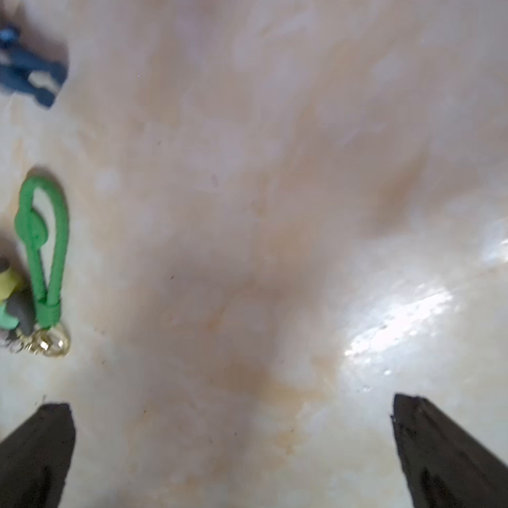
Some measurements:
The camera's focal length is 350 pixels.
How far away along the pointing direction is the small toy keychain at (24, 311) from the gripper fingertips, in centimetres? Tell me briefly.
Approx. 10.4 cm.
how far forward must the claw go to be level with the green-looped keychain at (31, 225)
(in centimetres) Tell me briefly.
Roughly 11.8 cm ahead of the tips.
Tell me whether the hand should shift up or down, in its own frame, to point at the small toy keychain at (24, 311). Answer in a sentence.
Move the gripper down.
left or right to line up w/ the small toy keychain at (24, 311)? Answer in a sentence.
It's left for the small toy keychain at (24, 311).
